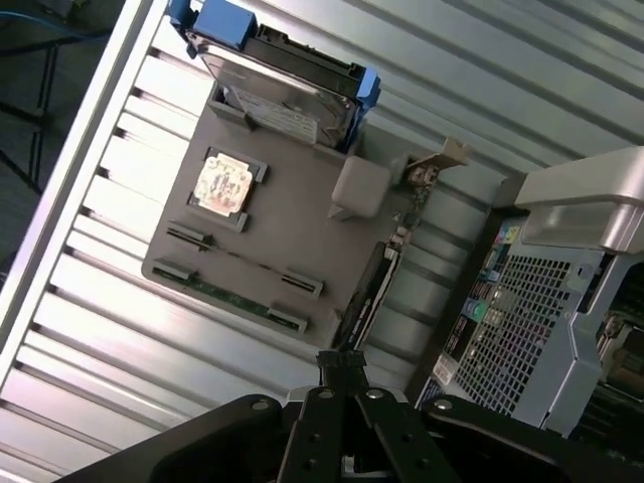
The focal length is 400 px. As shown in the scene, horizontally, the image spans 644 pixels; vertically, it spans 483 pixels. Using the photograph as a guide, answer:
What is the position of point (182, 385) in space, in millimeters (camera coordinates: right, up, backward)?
(-131, -132, -373)

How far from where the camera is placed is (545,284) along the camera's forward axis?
260 millimetres

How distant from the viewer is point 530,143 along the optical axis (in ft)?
1.218

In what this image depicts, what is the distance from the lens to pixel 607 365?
0.358 meters

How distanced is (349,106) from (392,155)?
147 mm

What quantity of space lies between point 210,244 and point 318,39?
212 millimetres

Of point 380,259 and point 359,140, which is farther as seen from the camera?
point 359,140

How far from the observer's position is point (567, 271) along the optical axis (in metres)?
0.241

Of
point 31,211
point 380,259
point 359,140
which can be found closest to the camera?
point 380,259

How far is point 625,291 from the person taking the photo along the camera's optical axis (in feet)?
1.165

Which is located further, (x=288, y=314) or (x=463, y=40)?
(x=463, y=40)

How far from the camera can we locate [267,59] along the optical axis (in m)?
0.211

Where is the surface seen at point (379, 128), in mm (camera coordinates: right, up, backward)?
(54, 107, -360)

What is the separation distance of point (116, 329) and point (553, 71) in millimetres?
478

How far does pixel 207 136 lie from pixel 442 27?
0.239m

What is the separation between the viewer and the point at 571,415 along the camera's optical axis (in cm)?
20.8

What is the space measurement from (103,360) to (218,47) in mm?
307

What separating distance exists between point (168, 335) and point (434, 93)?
33.6 cm

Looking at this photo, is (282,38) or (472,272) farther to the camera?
(472,272)

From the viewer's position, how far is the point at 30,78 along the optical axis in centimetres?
111.0

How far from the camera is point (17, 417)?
1.223ft

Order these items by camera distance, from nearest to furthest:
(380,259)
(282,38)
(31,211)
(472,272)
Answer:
1. (282,38)
2. (380,259)
3. (472,272)
4. (31,211)

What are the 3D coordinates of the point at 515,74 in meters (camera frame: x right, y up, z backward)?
(0.183, 0.161, -0.368)
